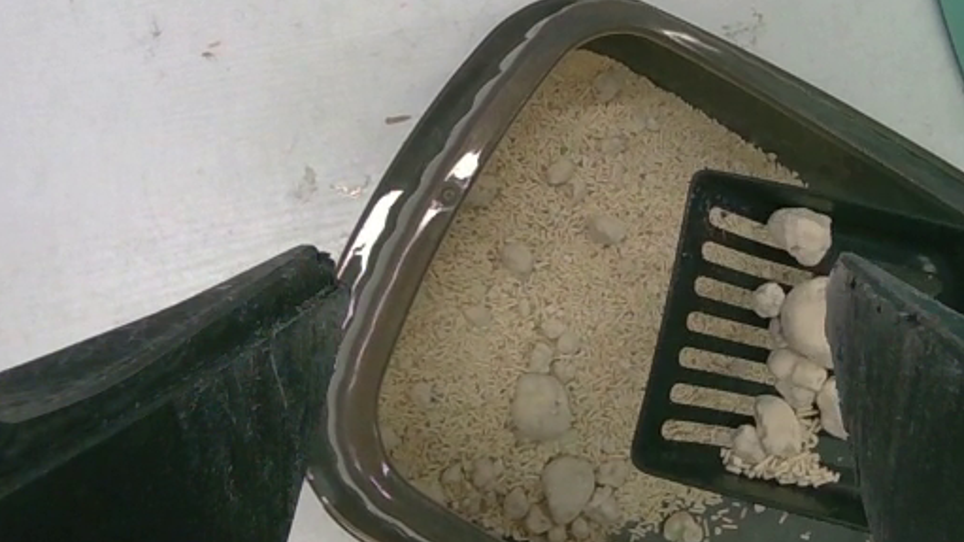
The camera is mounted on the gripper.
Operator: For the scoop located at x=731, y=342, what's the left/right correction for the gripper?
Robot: right by 4.5 cm
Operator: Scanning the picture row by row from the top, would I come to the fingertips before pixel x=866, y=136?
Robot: no
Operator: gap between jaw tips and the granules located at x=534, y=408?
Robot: 24.4 cm
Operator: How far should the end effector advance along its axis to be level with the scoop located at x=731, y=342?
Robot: 4.1 cm
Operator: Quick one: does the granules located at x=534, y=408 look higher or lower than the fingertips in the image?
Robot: lower
